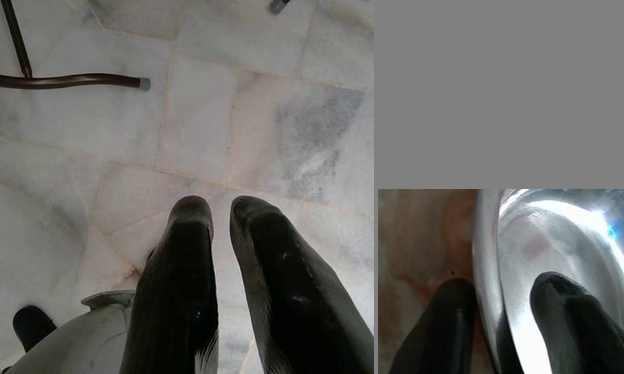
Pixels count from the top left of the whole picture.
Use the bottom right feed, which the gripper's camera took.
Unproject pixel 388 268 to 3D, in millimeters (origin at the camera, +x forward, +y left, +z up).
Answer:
(107, 43, 5)

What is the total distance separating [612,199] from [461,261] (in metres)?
0.107

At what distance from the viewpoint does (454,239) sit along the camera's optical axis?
129 mm

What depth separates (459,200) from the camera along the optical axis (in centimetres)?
13.5

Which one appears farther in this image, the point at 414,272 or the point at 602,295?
the point at 602,295

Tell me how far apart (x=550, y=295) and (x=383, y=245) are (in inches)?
2.59

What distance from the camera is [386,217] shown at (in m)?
0.110

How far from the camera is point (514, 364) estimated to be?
0.076m

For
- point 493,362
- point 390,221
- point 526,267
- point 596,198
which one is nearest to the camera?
point 493,362

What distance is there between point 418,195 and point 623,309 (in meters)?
0.145

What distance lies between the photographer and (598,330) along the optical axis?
6.9 cm

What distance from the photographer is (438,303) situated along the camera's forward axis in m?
0.077

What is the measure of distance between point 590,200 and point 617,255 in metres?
0.043

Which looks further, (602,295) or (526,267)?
(602,295)

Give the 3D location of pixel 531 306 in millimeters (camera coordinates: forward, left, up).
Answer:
(108, -11, -9)

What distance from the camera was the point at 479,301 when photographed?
79 mm

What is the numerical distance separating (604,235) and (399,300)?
139 mm

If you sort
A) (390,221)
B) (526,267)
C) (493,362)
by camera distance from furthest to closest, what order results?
(526,267) → (390,221) → (493,362)

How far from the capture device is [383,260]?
106 mm

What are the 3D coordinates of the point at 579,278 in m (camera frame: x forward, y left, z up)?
(0.175, -0.046, 0.002)

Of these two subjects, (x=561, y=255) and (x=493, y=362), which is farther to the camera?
(x=561, y=255)

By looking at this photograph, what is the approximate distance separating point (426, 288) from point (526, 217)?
0.069 meters

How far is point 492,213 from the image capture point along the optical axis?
88 mm
